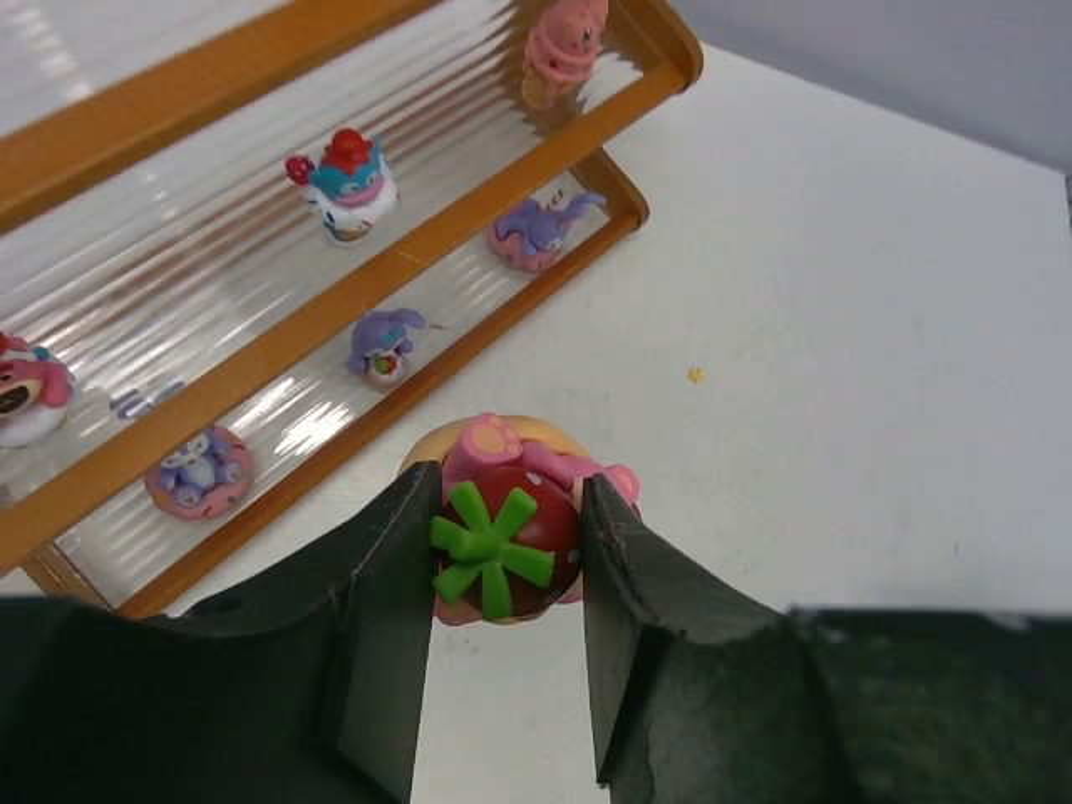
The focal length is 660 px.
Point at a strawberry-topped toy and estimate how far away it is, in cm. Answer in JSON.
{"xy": [352, 191], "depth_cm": 28.1}
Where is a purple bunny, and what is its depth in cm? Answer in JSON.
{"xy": [377, 334], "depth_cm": 42.6}
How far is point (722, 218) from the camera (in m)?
0.61
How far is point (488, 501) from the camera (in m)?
0.13
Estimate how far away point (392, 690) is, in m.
0.10
